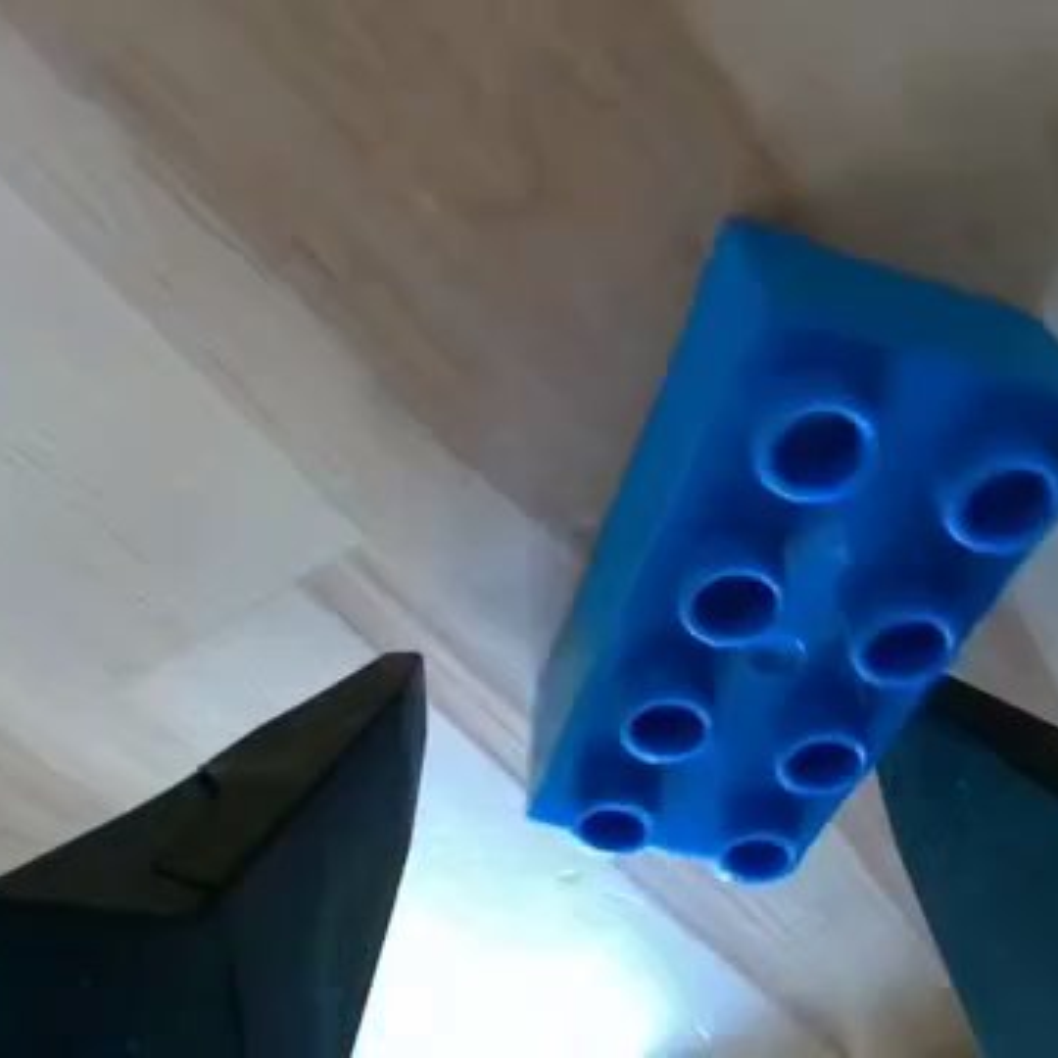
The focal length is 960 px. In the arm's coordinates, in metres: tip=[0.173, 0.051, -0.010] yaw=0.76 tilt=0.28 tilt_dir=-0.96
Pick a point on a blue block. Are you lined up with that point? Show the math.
Blue block: pixel (812, 636)
Going straight down, the gripper lands at: (667, 703)
Gap right in the picture: about 0.011 m
Gap up in the picture: about 0.021 m
Picture right, in the arm's axes = (cos(yaw), sin(yaw)) = (cos(0.76), sin(0.76)) = (0.725, 0.689)
Picture up, in the arm's axes = (-sin(yaw), cos(yaw)) = (-0.689, 0.725)
Move = gap right * picture right + gap up * picture up = 0.011 * (0.725, 0.689) + 0.021 * (-0.689, 0.725) = (-0.006, 0.023) m
New position = tip + move = (0.173, 0.051) + (-0.006, 0.023) = (0.167, 0.074) m
Distance to move = sqrt((-0.006)^2 + 0.023^2) = 0.024 m
Lined up (within 0.02 m)? 0.024 >= 0.02, so no
